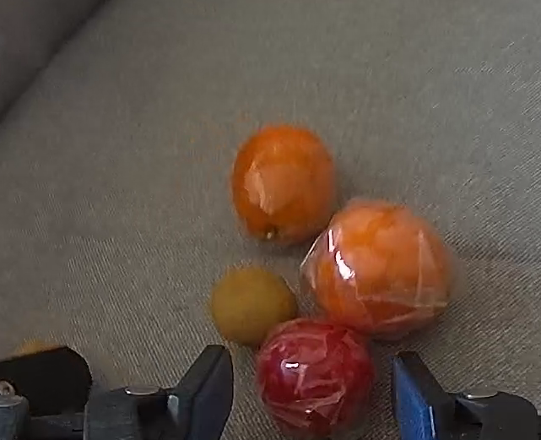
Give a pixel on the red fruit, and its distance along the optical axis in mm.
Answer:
[313, 379], 153 mm

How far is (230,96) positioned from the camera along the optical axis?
10.91 inches

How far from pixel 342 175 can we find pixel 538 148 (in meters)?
0.07

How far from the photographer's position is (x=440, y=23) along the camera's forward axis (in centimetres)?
26.7

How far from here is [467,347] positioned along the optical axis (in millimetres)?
171

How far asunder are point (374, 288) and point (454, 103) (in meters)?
0.11

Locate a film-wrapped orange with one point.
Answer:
(377, 269)

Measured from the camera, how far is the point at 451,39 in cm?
25.8

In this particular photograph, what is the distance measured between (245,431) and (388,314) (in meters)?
0.06

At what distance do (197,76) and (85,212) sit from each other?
0.09 metres

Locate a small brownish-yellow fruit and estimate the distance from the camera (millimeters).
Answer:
[251, 306], 179 millimeters

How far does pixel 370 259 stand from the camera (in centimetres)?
16.2

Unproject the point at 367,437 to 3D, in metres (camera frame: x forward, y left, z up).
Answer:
(0.164, -0.026, -0.059)

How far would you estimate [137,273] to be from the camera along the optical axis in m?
0.23

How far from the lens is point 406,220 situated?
16.6 cm

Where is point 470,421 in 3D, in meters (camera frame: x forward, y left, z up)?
(0.096, -0.032, -0.033)

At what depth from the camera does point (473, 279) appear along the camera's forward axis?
0.605 feet

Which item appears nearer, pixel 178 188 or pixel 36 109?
pixel 178 188

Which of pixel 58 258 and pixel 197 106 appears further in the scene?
pixel 197 106

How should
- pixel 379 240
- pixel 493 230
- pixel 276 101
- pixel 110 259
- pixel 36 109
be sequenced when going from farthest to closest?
pixel 36 109 > pixel 276 101 > pixel 110 259 > pixel 493 230 > pixel 379 240
